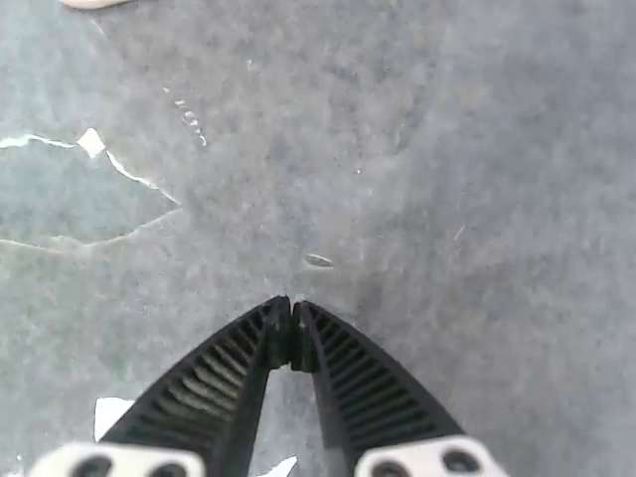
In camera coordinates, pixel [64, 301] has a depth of 14 cm.
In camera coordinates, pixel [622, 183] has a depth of 13 cm.
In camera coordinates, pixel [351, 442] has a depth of 8 cm.
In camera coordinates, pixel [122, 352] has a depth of 14 cm.
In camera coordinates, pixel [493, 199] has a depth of 14 cm.
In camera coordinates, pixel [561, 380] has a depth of 13 cm.
